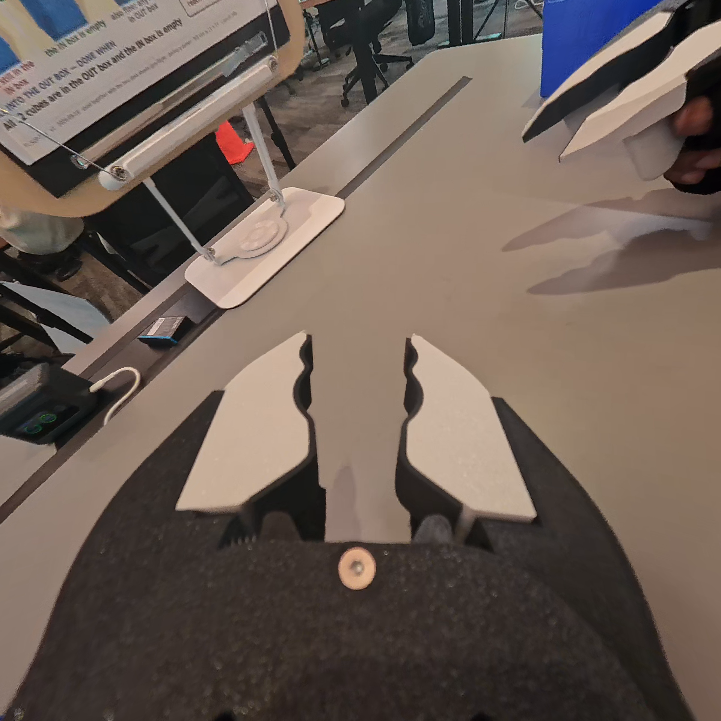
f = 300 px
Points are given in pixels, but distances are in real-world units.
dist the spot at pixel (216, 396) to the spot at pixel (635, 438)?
Going straight from the spot at pixel (216, 396) to the spot at pixel (635, 438) covers 23 centimetres.
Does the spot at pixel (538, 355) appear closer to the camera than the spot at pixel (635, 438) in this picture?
No
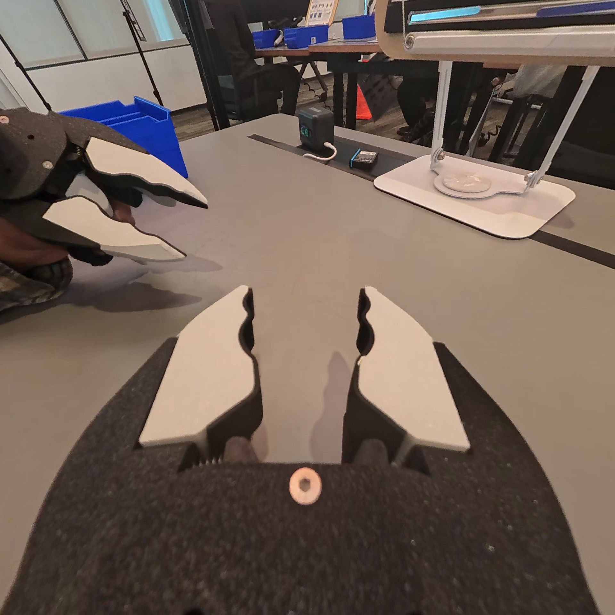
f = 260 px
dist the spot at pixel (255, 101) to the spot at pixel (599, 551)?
Going straight from the spot at pixel (255, 101) to the spot at pixel (599, 551) covers 276 centimetres.
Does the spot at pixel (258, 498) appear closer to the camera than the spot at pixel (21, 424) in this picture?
Yes
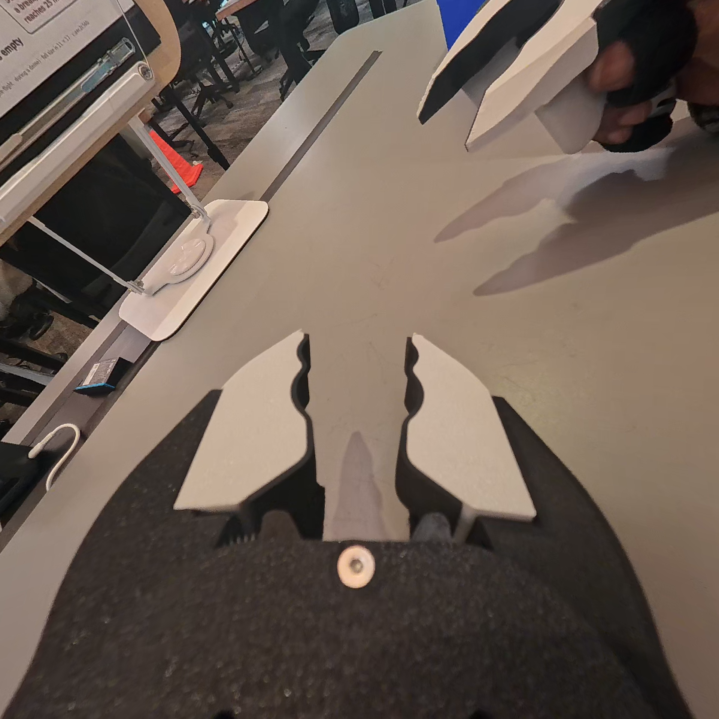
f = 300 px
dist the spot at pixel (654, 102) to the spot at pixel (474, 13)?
Going straight from the spot at pixel (654, 102) to the spot at pixel (474, 13) covers 29 centimetres.
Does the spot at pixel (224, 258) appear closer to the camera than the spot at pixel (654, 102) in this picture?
No
